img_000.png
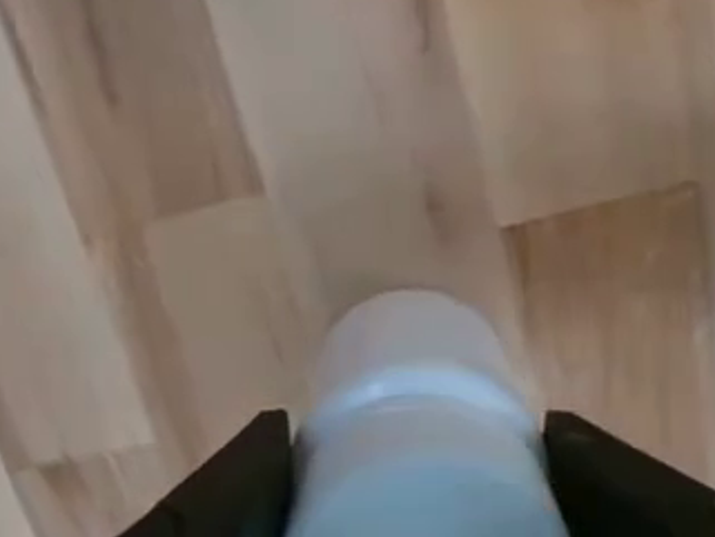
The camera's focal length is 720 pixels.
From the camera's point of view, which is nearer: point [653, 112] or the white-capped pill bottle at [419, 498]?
The white-capped pill bottle at [419, 498].
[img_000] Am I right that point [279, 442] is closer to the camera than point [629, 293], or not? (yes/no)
Yes.
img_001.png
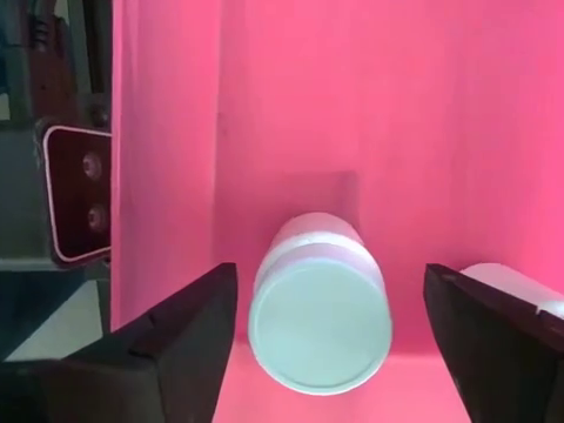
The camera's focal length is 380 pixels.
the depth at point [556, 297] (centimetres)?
~11.6 centimetres.
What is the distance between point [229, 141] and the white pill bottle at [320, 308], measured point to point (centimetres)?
~9.0 centimetres.
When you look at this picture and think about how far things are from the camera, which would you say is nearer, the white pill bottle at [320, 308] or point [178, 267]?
The white pill bottle at [320, 308].
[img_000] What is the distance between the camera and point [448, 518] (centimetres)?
~7.9 centimetres.
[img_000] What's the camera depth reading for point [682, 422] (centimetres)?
~14.5 centimetres.
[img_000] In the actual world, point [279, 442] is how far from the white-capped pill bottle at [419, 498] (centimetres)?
~2.2 centimetres.
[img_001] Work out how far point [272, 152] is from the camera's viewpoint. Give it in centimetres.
~16.1 centimetres.
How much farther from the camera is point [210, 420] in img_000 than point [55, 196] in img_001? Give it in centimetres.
4.7 centimetres.
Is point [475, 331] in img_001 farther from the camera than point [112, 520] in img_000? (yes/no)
No.
